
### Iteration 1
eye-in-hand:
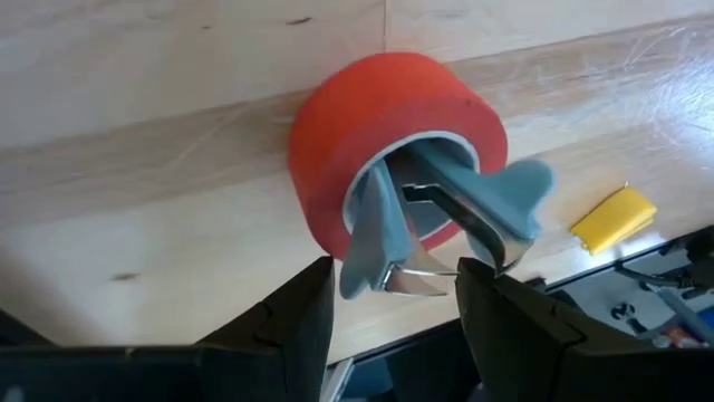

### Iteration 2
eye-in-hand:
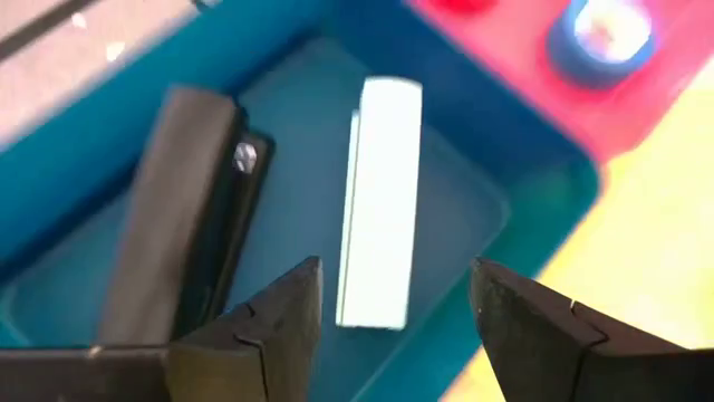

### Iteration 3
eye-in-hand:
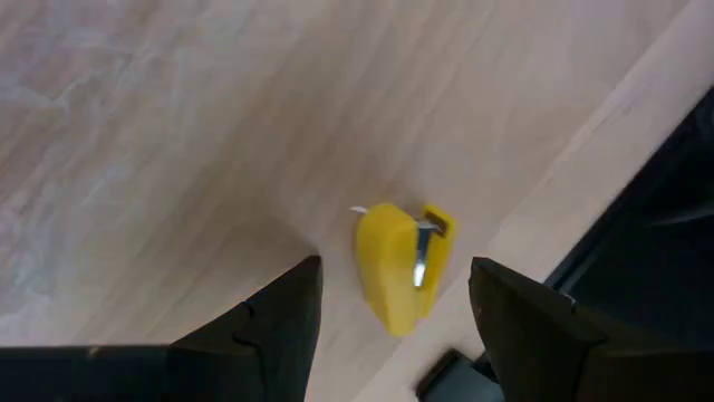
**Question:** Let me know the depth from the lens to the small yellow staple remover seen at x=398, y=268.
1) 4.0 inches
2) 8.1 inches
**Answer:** 1) 4.0 inches

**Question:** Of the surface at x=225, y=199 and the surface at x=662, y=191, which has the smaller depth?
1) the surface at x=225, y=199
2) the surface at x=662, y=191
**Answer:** 1) the surface at x=225, y=199

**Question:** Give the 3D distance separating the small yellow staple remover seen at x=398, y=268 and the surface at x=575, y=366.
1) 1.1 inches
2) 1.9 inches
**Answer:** 2) 1.9 inches

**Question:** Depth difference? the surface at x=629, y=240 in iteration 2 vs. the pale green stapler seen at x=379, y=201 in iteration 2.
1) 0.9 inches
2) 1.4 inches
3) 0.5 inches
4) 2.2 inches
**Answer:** 4) 2.2 inches

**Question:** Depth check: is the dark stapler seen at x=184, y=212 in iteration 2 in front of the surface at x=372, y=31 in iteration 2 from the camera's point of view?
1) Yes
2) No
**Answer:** 1) Yes

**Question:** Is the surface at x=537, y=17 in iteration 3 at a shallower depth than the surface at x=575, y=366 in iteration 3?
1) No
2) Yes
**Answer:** 1) No

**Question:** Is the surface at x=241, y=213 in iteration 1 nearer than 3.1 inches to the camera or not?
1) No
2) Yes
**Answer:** 1) No

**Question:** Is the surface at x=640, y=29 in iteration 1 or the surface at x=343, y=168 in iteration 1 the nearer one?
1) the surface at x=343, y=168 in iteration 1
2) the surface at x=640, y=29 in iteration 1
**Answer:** 1) the surface at x=343, y=168 in iteration 1

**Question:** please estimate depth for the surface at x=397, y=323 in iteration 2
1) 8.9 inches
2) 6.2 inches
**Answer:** 2) 6.2 inches

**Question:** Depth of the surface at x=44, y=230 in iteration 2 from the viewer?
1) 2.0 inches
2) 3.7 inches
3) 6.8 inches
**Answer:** 3) 6.8 inches

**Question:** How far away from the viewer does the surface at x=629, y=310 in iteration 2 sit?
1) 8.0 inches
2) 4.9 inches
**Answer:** 1) 8.0 inches

